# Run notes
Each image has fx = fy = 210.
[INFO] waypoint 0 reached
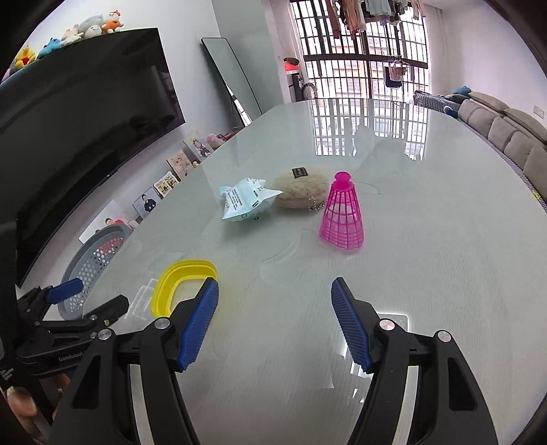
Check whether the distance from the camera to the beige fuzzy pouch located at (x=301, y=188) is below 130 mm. No.
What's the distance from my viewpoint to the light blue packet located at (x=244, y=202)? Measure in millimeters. 238
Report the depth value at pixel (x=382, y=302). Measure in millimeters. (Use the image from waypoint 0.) 157
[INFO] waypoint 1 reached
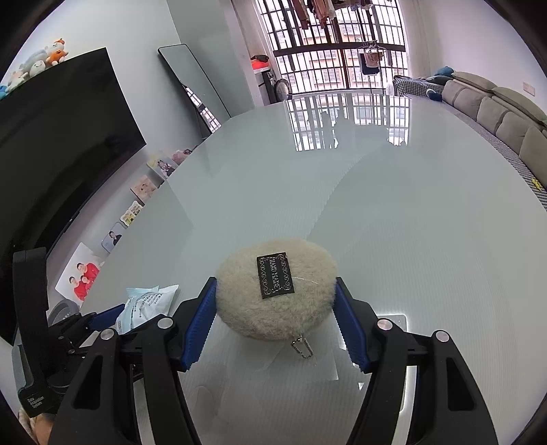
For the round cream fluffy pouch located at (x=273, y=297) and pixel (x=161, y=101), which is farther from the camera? pixel (x=161, y=101)
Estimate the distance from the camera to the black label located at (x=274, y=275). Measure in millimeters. 104
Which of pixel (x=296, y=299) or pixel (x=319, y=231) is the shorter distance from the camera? pixel (x=296, y=299)
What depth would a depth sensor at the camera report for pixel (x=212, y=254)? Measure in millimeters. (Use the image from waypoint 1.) 241
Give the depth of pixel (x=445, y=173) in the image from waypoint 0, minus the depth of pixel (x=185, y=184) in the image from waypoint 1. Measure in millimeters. -125
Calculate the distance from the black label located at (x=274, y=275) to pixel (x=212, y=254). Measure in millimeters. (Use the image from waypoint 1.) 155
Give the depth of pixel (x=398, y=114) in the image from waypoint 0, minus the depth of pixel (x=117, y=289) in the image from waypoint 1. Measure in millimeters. 327
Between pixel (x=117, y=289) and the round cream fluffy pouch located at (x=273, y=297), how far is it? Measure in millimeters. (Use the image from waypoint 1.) 275
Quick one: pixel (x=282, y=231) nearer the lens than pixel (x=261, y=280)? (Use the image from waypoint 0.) No.
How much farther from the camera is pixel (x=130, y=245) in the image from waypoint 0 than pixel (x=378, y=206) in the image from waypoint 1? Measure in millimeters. 57
